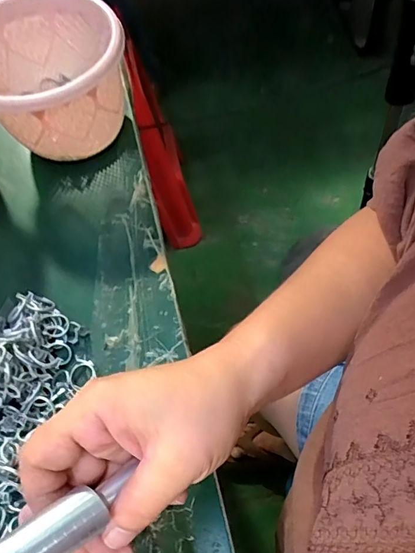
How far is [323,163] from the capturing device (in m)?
1.641

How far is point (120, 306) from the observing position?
39.6cm

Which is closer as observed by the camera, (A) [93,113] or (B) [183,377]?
(B) [183,377]

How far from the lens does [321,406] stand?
472 mm

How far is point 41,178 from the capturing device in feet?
1.583

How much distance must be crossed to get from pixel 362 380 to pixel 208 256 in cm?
111.4

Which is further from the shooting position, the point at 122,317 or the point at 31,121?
the point at 31,121

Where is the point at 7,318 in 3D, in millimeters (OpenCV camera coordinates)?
(-168, 41, 399)

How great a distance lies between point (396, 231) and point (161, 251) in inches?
8.54

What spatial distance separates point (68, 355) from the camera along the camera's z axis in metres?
0.375

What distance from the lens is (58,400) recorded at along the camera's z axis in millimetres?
345

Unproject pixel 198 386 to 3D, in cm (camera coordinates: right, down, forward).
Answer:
(-0.4, 5.2, 19.9)

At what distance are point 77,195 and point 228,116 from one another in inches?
54.08

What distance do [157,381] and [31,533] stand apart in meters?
0.079

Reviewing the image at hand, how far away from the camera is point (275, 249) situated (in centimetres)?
129.7

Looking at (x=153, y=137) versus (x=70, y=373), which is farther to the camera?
(x=153, y=137)

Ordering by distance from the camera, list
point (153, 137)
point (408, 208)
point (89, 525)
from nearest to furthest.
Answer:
1. point (89, 525)
2. point (408, 208)
3. point (153, 137)

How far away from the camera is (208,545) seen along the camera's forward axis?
277mm

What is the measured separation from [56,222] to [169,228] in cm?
83.4

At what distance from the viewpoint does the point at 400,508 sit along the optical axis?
0.162 m

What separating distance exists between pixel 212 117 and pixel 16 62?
1.327 metres

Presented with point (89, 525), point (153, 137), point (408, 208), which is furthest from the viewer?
point (153, 137)

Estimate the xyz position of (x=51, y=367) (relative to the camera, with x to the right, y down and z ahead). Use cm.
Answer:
(-12.4, 7.6, 36.2)
